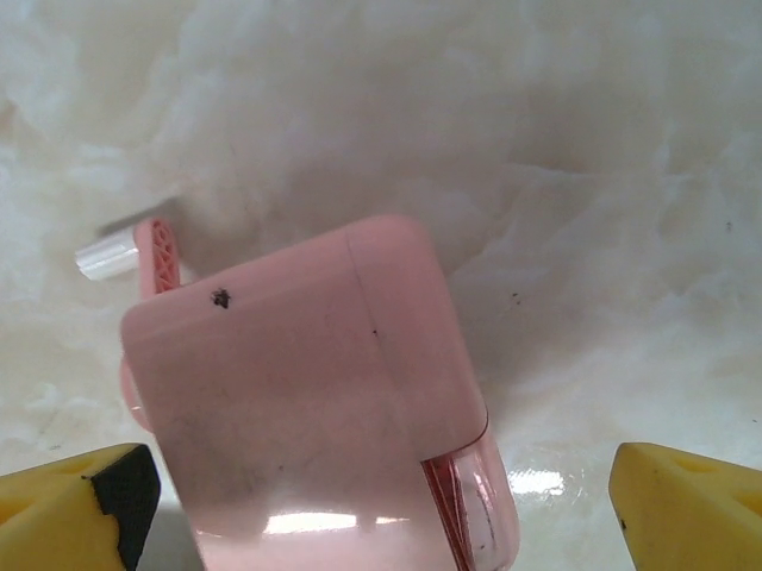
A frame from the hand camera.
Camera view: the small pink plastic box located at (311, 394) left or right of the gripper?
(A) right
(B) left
B
